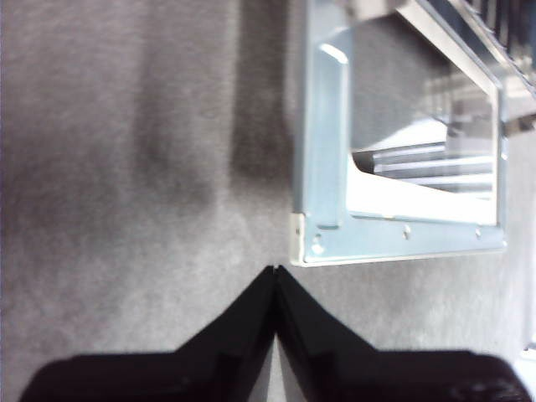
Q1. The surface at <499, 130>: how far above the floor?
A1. 4 cm

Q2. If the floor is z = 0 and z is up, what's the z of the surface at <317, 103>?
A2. 4 cm

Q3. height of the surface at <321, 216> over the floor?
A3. 5 cm

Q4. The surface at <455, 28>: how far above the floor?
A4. 4 cm

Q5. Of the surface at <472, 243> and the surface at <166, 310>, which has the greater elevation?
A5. The surface at <472, 243>

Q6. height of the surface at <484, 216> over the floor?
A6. 5 cm

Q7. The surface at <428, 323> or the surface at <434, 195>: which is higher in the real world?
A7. The surface at <434, 195>

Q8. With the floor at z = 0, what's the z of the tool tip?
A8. 5 cm

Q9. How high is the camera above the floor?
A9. 14 cm

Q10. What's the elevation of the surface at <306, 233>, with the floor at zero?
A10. 5 cm

